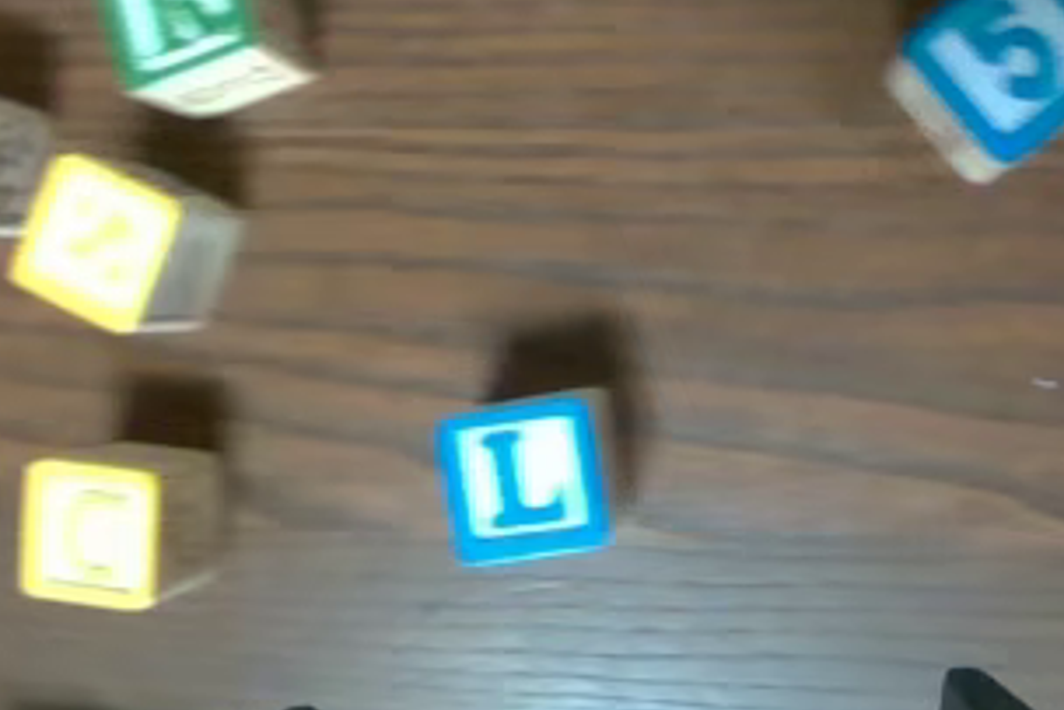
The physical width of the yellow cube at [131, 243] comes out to 4.3 centimeters.
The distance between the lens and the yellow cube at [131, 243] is 23.6 centimeters.
